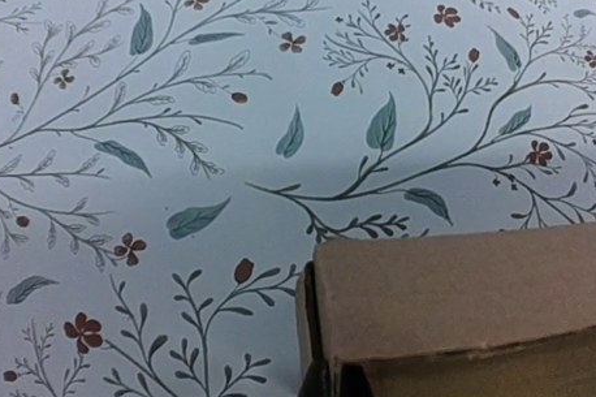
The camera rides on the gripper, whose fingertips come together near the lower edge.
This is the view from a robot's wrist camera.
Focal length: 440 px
Prompt: vertical offset of the cardboard at (504, 339) from the tool axis in the tool frame? I need it in centimeters.
Response: 2.7 centimetres up.

Prompt: How much left-right adjustment before the fingers are lined up with the cardboard at (504, 339)? I need it in centimeters.
Response: 3.0 centimetres to the right.

